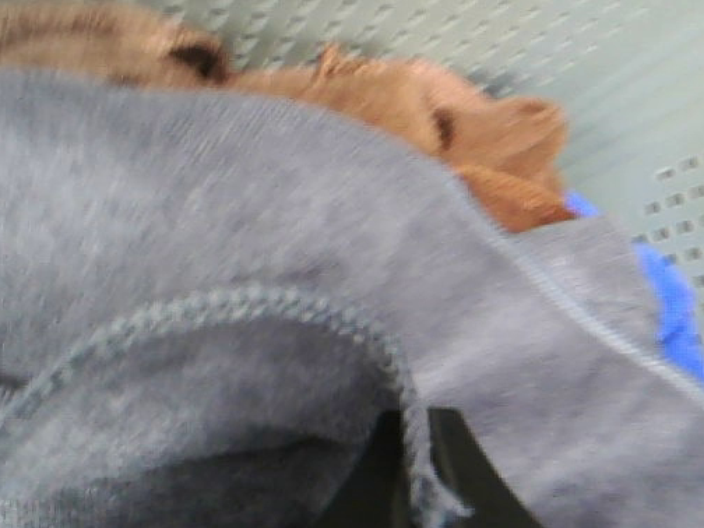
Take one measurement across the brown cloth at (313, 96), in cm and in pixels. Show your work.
Real span ≈ 14.9 cm
Edge pixels: (12, 2), (557, 173)
Span in the image = √((557 − 12)² + (173 − 2)²) = 571 px
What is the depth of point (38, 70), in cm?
13.1
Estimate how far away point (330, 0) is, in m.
0.174
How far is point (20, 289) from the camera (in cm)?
13.0
